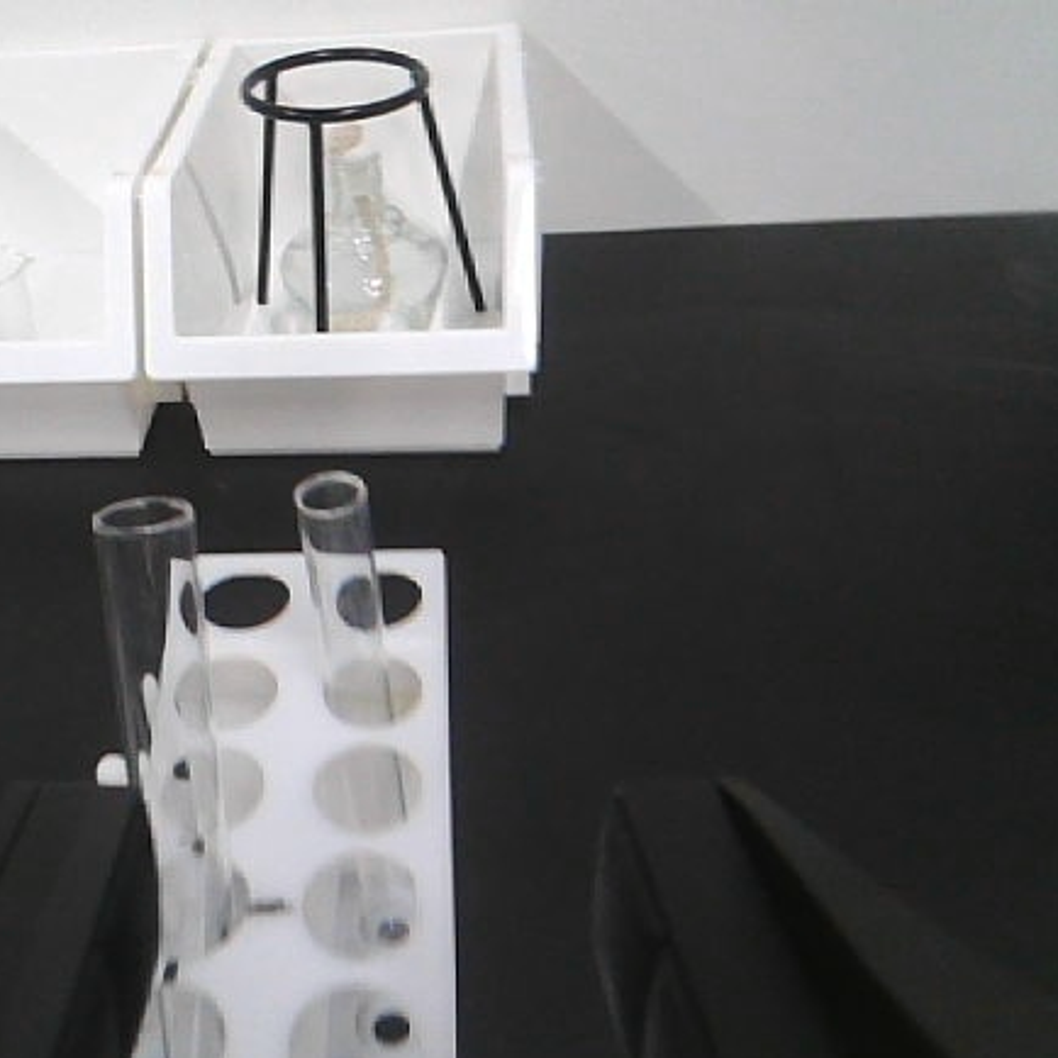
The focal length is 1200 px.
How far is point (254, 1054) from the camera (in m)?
0.211
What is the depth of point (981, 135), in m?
0.633
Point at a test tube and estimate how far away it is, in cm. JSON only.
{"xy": [145, 535], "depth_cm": 20.4}
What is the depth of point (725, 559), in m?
0.454
